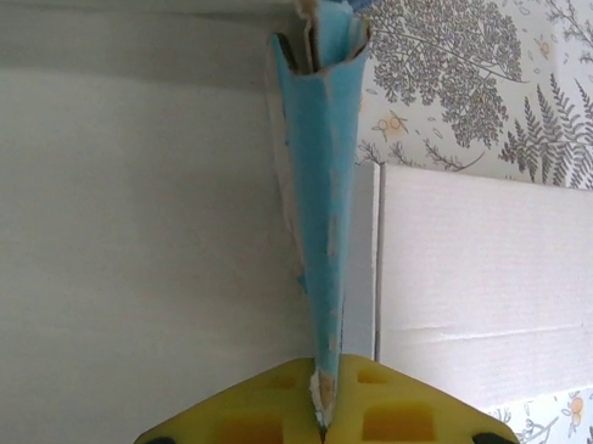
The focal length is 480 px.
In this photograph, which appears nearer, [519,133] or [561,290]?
[561,290]

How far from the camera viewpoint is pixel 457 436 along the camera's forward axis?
0.064m

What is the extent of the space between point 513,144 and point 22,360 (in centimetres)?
30.3

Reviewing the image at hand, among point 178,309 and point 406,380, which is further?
point 178,309

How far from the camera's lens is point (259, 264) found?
0.565ft

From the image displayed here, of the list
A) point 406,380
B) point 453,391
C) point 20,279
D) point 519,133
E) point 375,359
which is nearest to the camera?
point 406,380

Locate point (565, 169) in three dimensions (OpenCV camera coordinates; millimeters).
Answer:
(201, -39, 344)

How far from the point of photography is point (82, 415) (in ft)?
0.535

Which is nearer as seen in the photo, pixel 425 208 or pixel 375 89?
pixel 425 208

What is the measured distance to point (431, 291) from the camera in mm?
241

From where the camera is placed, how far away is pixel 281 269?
174 mm

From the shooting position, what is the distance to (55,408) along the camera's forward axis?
161 mm

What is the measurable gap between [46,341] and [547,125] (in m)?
0.336

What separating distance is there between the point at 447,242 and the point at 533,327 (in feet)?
0.283

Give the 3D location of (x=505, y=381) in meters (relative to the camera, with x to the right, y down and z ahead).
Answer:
(0.118, 0.090, 0.265)

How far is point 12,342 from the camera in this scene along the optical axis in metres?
0.156

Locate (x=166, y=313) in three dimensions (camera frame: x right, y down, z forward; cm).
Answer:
(-4.5, 3.1, 16.6)

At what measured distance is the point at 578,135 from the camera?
35.3 centimetres

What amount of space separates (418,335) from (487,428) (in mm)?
177

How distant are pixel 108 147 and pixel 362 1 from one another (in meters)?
0.122

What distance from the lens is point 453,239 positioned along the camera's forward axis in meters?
0.247

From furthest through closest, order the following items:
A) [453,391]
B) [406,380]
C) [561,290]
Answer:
[561,290] → [453,391] → [406,380]

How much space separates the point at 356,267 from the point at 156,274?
0.360 feet
